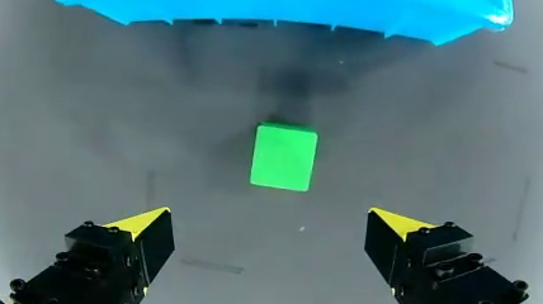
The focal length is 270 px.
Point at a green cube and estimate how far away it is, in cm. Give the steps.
Position in the image: (283, 147)
Opposite edges: (279, 188), (288, 126)
Apparent size = sqrt((288 - 279)^2 + (188 - 126)^2) = 63 px
True size: about 3.1 cm
Distance = focal length * true size / apparent size = 270 * 3.1 / 63 = 13.3 cm
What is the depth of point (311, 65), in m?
0.16
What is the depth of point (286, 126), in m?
0.15
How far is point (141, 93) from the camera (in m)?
0.16
